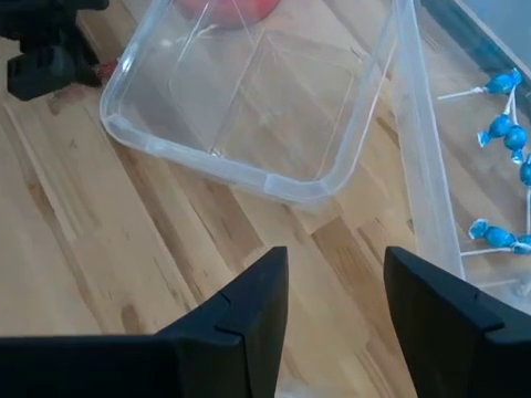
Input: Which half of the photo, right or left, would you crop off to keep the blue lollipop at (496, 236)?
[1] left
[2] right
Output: 1
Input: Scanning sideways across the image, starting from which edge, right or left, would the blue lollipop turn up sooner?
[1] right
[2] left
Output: 1
